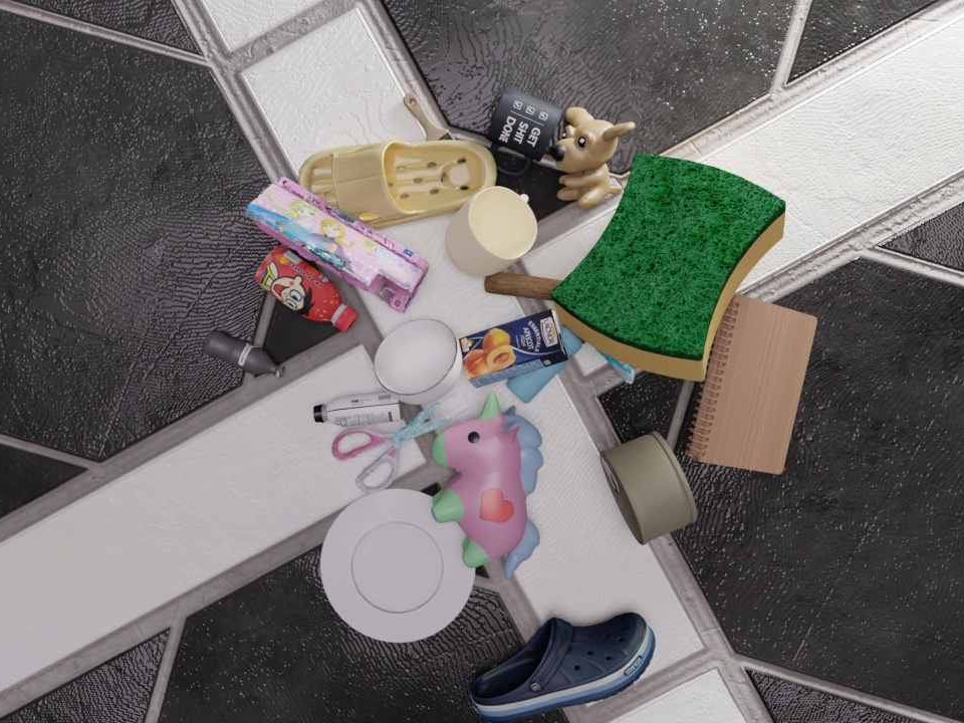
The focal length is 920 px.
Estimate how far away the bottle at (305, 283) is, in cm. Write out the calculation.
Edge pixels: (262, 259), (354, 322)
True span ≈ 14.4 cm
Span in pixels = √((354 - 262)² + (322 - 259)²) = 112 px
Distance = focal length · true span / span in pixels = 920 · 14.4 / 112 = 118.3 cm
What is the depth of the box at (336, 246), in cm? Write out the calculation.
Edge pixels: (257, 196), (417, 289)
True span ≈ 23.4 cm
Span in pixels = √((417 - 257)² + (289 - 196)²) = 185 px
Distance = focal length · true span / span in pixels = 920 · 23.4 / 185 = 116.4 cm
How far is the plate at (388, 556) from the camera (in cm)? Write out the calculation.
Edge pixels: (319, 571), (475, 572)
True span ≈ 21.0 cm
Span in pixels = √((475 - 319)² + (572 - 571)²) = 156 px
Distance = focal length · true span / span in pixels = 920 · 21.0 / 156 = 123.8 cm
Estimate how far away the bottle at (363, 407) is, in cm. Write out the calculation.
Edge pixels: (313, 415), (400, 405)
True span ≈ 11.5 cm
Span in pixels = √((400 - 313)² + (415 - 405)²) = 88 px
Distance = focal length · true span / span in pixels = 920 · 11.5 / 88 = 120.2 cm
